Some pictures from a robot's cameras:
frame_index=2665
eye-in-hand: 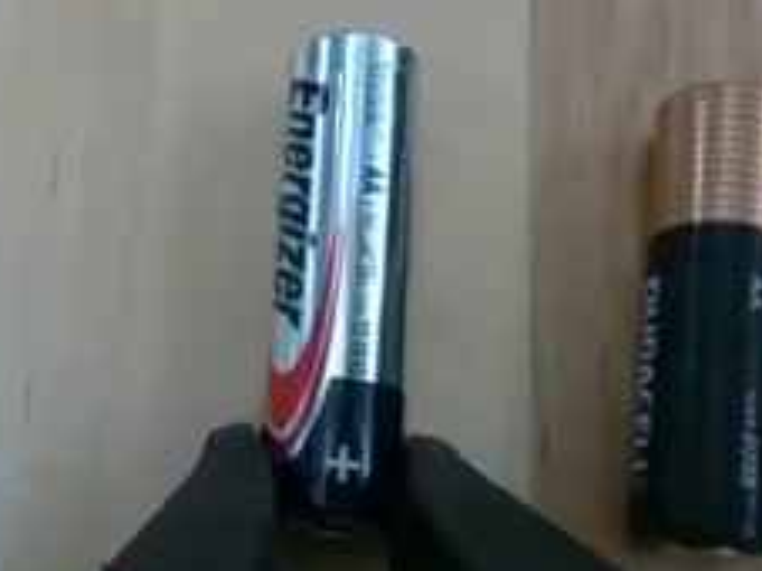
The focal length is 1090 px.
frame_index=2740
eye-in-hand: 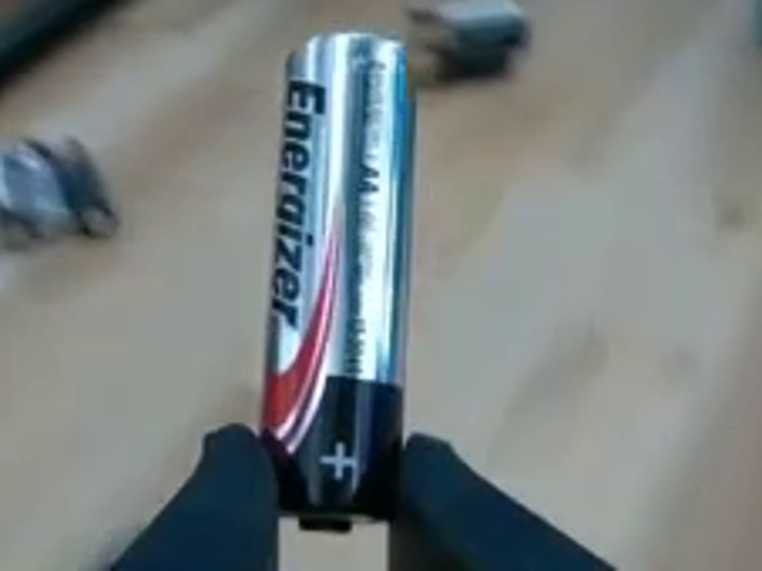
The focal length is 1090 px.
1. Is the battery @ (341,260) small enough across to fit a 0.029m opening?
Yes
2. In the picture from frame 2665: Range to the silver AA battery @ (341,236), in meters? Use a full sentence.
The range from the camera to the silver AA battery @ (341,236) is 0.104m.
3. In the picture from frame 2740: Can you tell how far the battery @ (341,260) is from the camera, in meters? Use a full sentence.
The distance between the lens and the battery @ (341,260) is 0.105m.
